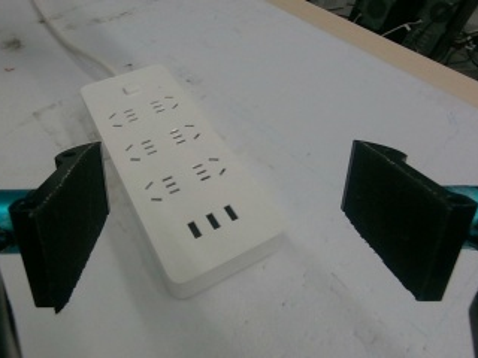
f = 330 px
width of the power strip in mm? 83 mm.
